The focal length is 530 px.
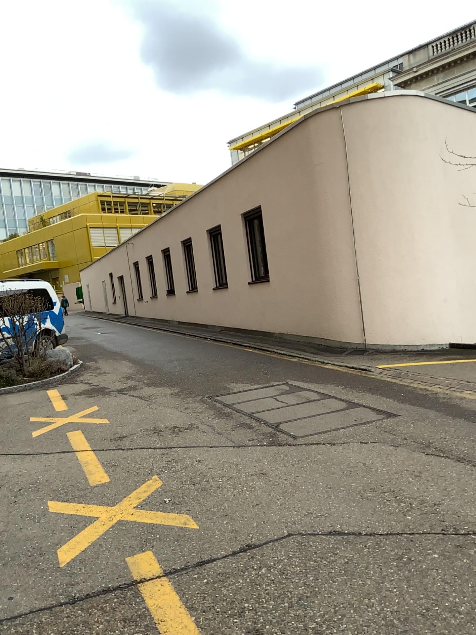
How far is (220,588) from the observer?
248 cm

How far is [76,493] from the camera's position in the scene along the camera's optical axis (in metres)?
3.80

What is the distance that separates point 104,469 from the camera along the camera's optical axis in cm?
422

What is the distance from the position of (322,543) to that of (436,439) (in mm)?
1903

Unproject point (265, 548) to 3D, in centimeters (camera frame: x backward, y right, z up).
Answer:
(-280, 15, -126)

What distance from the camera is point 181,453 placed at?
445 cm

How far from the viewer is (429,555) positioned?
8.59ft

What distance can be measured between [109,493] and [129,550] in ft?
2.96

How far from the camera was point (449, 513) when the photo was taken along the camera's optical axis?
9.96 feet

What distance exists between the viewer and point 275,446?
4.48m

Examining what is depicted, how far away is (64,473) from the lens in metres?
4.16

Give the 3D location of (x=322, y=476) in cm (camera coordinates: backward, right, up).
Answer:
(-374, 61, -118)

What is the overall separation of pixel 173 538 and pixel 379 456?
70.1 inches

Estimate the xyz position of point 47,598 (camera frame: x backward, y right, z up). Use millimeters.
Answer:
(-2510, -905, -1369)

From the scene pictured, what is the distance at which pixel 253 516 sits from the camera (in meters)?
3.21
